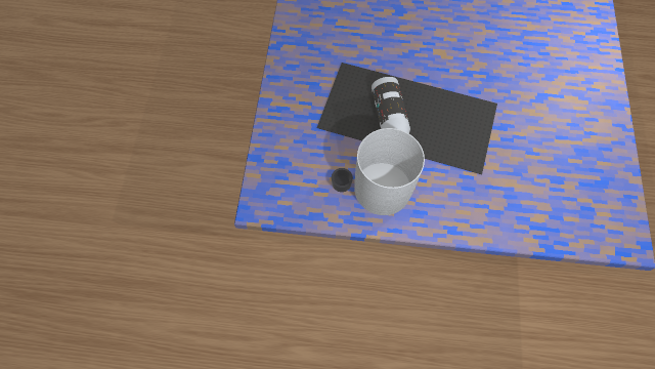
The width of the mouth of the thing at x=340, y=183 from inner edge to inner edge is 39 mm.
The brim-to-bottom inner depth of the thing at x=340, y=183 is 26 mm.
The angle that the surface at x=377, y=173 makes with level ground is 0 degrees.
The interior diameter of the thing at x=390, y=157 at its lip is 130 mm.
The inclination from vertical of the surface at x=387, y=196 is 0 degrees.
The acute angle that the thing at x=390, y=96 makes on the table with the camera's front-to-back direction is 10 degrees.
